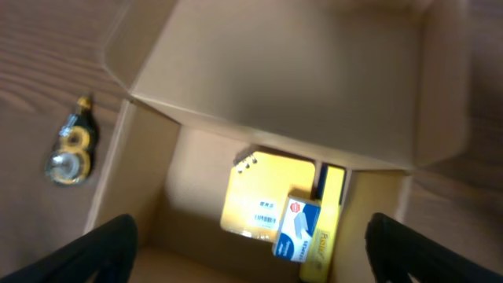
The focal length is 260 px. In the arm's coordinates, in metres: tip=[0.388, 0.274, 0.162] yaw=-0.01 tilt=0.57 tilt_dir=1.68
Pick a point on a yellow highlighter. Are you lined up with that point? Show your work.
Yellow highlighter: pixel (315, 268)
Going straight down, the gripper lands at: (261, 198)
Gap right in the image ≈ 0.049 m
Gap up in the image ≈ -0.063 m
Image right, in the arm's axes = (cos(yaw), sin(yaw)) = (cos(-0.01), sin(-0.01)) = (1.000, -0.010)
Image up, in the arm's axes = (-sin(yaw), cos(yaw)) = (0.010, 1.000)
Move = gap right × image right + gap up × image up = 0.049 × (1.000, -0.010) + (-0.063) × (0.010, 1.000) = (0.048, -0.063) m
Target = tip + move = (0.388, 0.274) + (0.048, -0.063) = (0.436, 0.211) m
Distance to move = √(0.048² + (-0.063)²) = 0.079 m
Lined up (within 0.02 m)? 0.079 ≥ 0.02, so no
